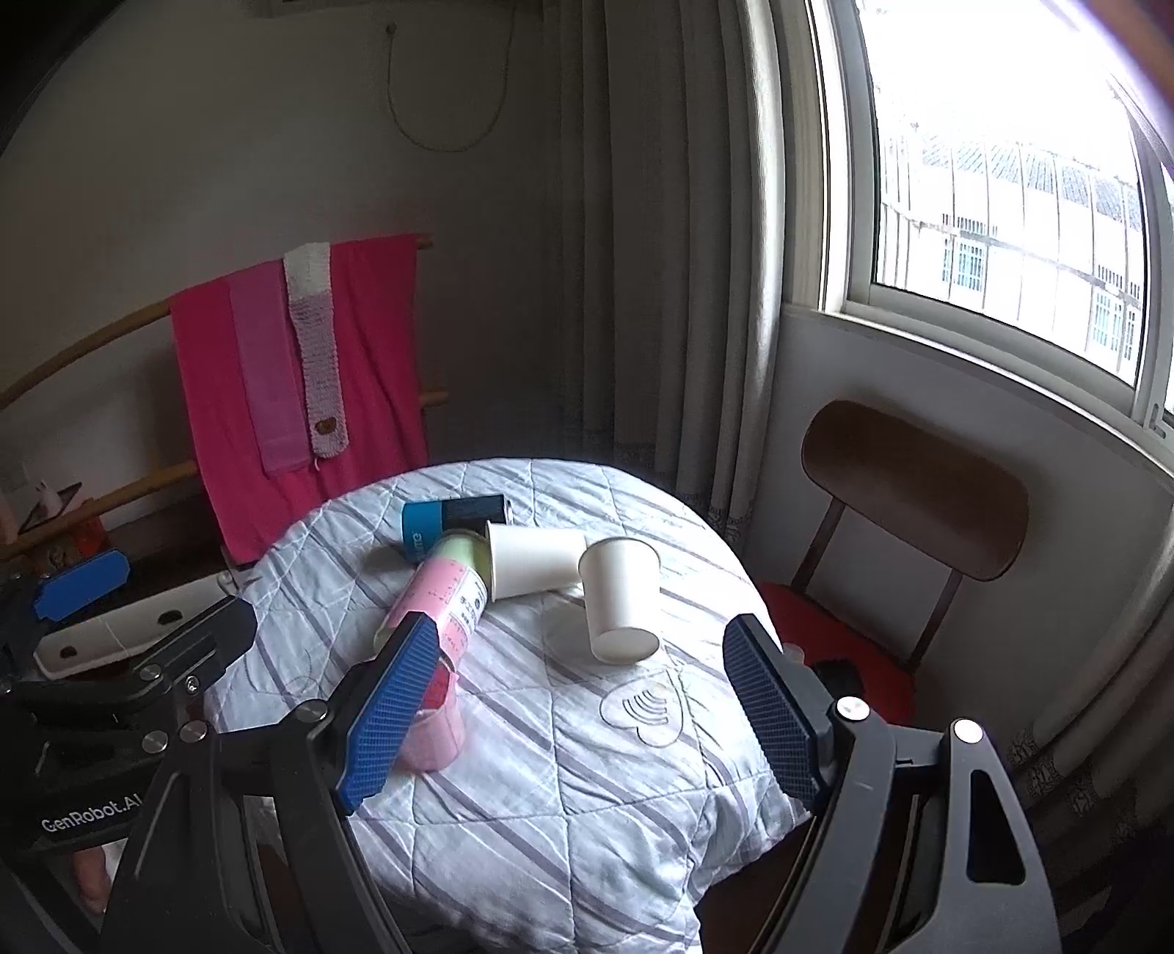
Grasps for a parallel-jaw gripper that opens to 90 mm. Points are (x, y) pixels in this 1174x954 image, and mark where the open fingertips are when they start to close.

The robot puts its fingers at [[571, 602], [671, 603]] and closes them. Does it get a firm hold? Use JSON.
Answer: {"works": true}

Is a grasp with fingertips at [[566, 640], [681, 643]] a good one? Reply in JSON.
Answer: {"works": true}

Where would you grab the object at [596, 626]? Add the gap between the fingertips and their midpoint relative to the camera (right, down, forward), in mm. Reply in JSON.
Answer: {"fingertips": [[572, 601], [671, 602]], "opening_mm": 80, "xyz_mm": [35, 80, 358]}

